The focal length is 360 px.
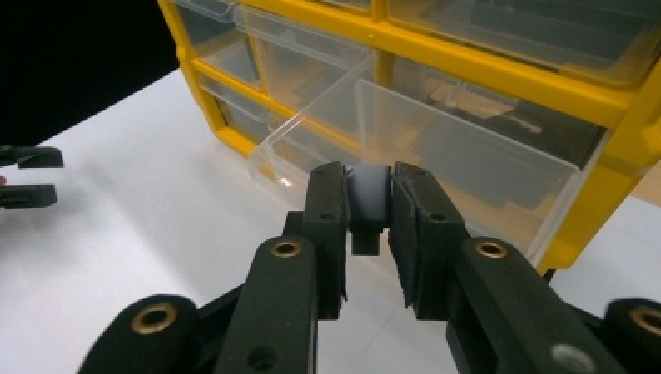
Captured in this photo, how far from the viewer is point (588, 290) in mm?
299

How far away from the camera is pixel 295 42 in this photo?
22.6 centimetres

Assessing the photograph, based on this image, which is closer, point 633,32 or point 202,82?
point 633,32

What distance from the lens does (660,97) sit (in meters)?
0.12

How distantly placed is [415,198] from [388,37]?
0.12 meters

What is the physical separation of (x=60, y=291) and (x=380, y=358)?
0.31 metres

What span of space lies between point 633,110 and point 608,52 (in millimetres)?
24

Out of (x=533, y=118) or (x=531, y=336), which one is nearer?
(x=531, y=336)

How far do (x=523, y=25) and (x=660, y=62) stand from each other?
0.05 meters

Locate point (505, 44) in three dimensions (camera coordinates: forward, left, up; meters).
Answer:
(0.151, -0.075, 0.061)

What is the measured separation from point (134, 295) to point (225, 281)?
0.09 metres

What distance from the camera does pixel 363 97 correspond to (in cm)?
19.7

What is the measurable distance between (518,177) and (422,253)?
106mm

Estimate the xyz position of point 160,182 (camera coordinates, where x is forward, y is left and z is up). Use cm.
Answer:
(43.7, 20.3, 0.6)

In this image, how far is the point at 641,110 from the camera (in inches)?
4.76

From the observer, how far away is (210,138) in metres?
0.48

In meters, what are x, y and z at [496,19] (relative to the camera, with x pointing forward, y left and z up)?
(0.149, -0.070, 0.071)

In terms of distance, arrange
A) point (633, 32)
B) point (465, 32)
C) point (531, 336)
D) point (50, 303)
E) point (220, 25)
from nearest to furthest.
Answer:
point (531, 336), point (633, 32), point (465, 32), point (220, 25), point (50, 303)

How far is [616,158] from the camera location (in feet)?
0.45

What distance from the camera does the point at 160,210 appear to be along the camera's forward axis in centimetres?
40.9

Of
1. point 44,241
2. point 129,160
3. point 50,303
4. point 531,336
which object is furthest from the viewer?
point 129,160

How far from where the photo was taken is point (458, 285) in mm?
74
